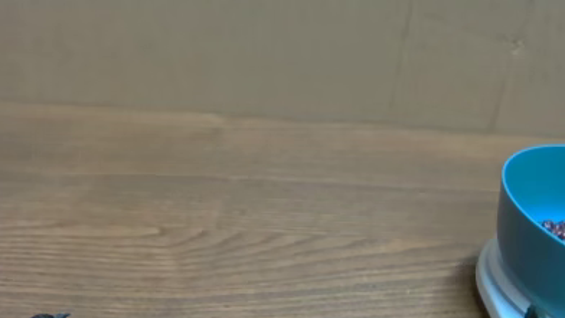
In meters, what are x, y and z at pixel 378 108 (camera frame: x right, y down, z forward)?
(0.127, -0.066, 0.620)

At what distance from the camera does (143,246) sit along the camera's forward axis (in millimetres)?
368

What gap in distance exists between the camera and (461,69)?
0.59 metres

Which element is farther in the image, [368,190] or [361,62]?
[361,62]

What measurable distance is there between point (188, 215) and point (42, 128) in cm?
24.7

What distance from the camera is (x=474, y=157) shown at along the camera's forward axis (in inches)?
21.53

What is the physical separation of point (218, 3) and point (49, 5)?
0.20 metres

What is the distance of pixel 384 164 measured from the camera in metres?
0.52

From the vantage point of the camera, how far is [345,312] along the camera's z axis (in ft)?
1.05

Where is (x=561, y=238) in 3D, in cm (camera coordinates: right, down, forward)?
(20.5, 5.8, 33.4)

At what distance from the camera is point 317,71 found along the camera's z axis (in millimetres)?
596

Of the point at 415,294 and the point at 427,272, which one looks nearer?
the point at 415,294

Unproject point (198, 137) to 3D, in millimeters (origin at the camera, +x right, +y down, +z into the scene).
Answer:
(-97, -24, 545)

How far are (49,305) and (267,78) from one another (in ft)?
1.24

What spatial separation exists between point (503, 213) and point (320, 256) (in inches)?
5.59

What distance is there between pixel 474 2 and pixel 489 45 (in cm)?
5.9

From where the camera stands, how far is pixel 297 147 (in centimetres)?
53.9

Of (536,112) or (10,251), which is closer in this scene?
(10,251)

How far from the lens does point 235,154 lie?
51.5cm

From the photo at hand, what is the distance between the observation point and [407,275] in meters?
0.36

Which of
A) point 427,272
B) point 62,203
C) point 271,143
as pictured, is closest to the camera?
point 427,272

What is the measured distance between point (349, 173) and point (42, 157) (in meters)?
0.32

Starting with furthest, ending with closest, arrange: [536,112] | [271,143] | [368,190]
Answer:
[536,112]
[271,143]
[368,190]
